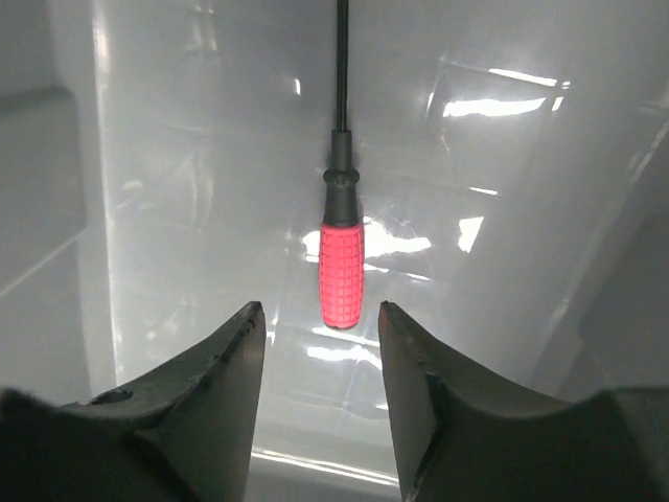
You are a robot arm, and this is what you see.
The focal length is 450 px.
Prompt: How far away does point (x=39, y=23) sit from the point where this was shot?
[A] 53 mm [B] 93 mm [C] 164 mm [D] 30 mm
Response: C

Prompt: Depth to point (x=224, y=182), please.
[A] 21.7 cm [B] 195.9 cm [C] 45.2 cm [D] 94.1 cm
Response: A

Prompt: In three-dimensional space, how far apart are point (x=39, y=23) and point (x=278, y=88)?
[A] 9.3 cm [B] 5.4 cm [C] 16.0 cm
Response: A

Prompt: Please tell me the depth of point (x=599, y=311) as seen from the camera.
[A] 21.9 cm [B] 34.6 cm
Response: A

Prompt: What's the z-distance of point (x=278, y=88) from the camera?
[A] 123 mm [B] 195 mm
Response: B

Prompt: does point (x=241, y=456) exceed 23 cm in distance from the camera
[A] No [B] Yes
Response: A

